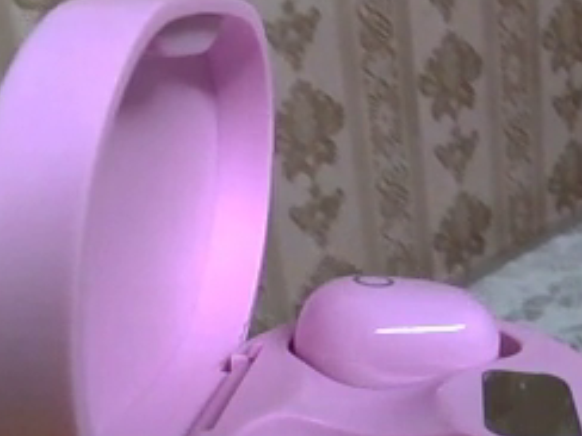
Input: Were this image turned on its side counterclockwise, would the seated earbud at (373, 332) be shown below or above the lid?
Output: Above
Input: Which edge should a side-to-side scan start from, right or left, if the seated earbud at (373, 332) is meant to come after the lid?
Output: Left
